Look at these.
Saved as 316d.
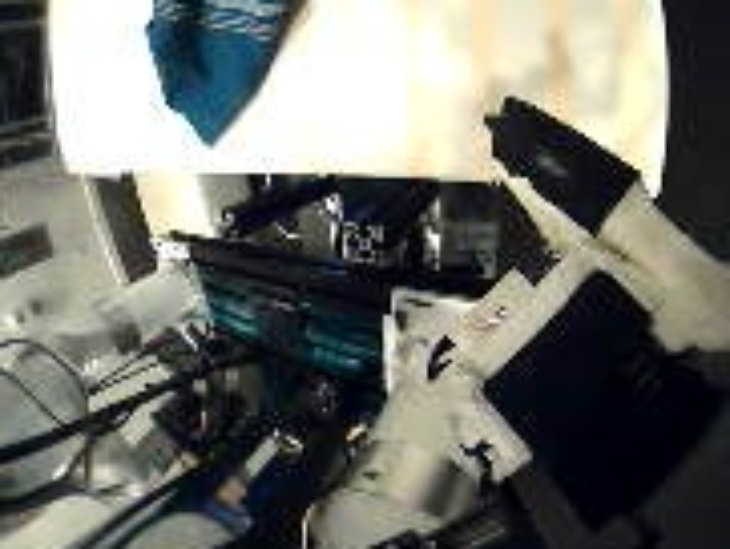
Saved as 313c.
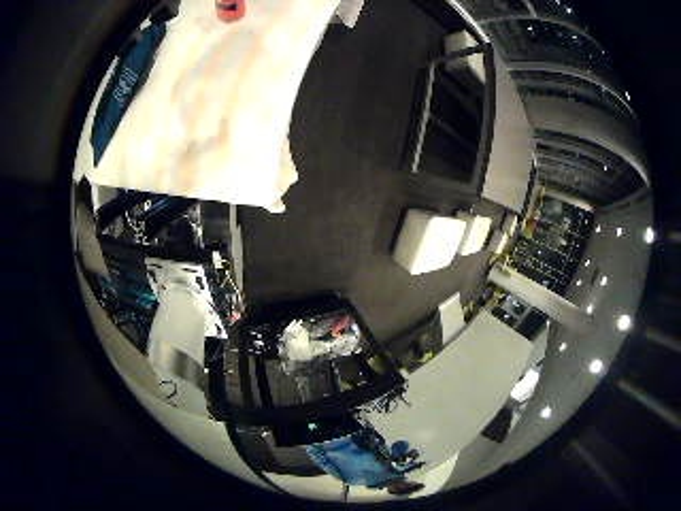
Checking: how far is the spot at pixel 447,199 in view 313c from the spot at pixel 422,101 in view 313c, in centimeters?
Approximately 96.6 centimeters.
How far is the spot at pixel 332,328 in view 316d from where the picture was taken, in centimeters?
38.2 centimeters, roughly.
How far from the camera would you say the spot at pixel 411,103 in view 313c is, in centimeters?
Depth: 104.9 centimeters.
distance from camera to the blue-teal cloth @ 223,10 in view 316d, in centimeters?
Its depth is about 24.2 centimeters.
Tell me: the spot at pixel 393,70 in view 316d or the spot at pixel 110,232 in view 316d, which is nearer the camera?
The spot at pixel 393,70 in view 316d is in front.
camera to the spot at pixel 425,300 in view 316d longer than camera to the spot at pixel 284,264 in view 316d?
no
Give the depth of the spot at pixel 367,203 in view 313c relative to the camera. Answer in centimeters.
It's 106.9 centimeters away.
